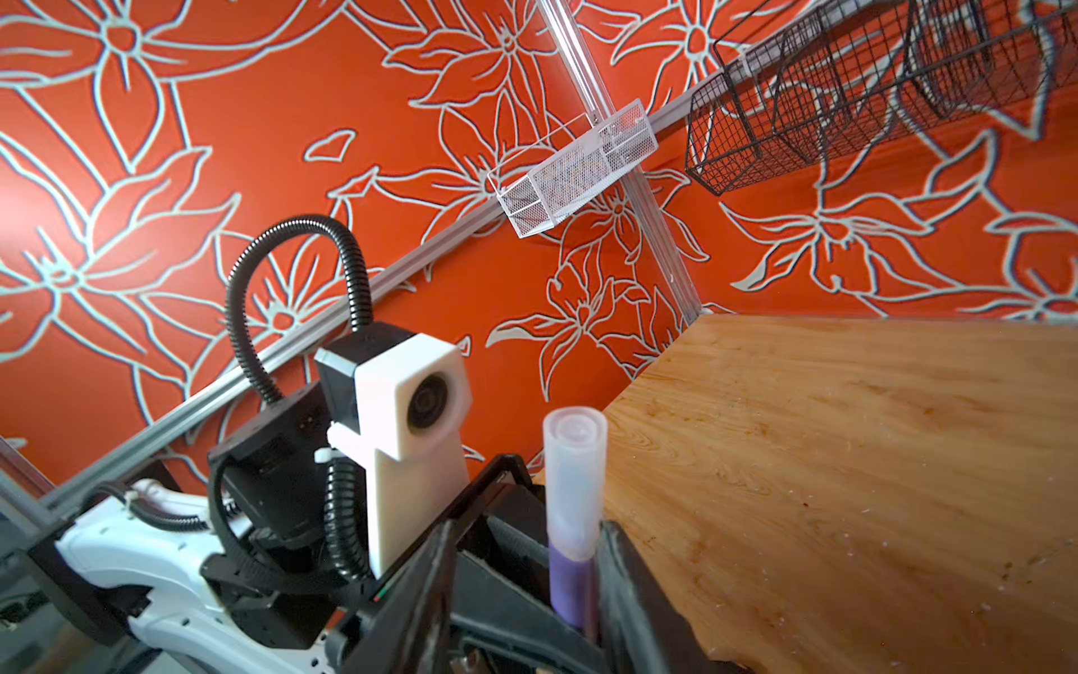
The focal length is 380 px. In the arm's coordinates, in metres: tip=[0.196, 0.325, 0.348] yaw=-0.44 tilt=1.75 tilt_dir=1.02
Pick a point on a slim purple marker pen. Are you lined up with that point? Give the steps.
Slim purple marker pen: at (574, 427)
Spot straight below the gripper: (600, 651)
Error right in the image ~ 0.025 m (as if seen from straight overhead; perspective puts the point's pixel left of the landing spot)
Error up in the image ~ 0.004 m
Image right, in the arm's axes = (cos(yaw), sin(yaw)) = (cos(-0.44), sin(-0.44)) = (0.905, -0.426)
Image up, in the arm's axes = (-sin(yaw), cos(yaw)) = (0.426, 0.905)
Move = error right * image right + error up * image up = 0.025 * (0.905, -0.426) + 0.004 * (0.426, 0.905) = (0.024, -0.007) m
Target = tip + move = (0.196, 0.325) + (0.024, -0.007) = (0.220, 0.318) m
Distance to move = sqrt(0.024**2 + (-0.007)**2) = 0.025 m
Lined up (within 0.02 m)? 0.025 >= 0.02, so no
